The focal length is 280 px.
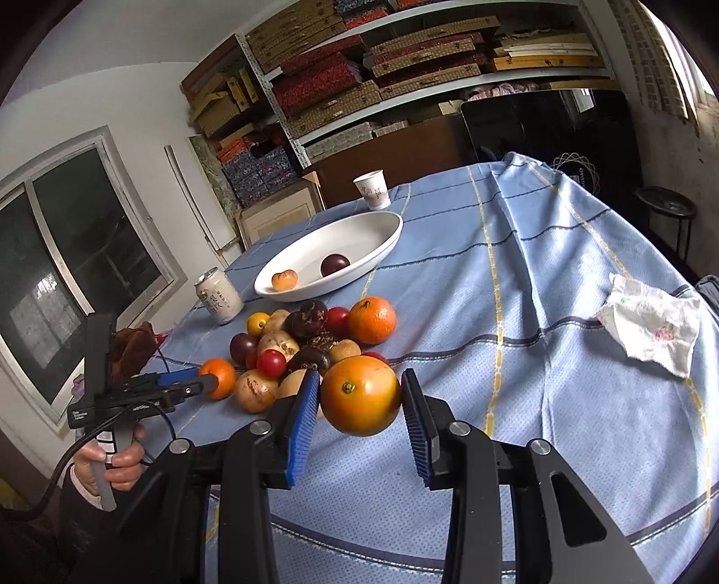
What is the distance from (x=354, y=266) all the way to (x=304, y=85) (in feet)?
4.361

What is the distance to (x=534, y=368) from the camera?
161mm

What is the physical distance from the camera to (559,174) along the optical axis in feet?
1.197

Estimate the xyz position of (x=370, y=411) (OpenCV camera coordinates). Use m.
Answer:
(0.003, 0.041, 0.104)

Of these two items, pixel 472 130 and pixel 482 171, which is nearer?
pixel 482 171

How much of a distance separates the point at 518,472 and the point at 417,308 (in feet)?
0.741

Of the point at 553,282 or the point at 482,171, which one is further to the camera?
the point at 482,171

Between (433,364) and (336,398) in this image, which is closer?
(336,398)

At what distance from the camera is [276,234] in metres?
0.855

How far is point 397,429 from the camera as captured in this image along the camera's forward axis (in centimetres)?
17.0

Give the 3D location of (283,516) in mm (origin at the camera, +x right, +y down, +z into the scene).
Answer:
(-50, 134, 134)

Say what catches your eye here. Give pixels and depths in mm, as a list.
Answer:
- white dish (305, 258): 514 mm
- orange fruit (360, 395): 104 mm

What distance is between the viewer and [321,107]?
46.68 inches

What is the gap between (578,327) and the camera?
16.2cm

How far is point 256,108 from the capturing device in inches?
53.59

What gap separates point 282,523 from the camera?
0.129 metres

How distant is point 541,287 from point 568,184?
25.6 cm

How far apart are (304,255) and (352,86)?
1.150m
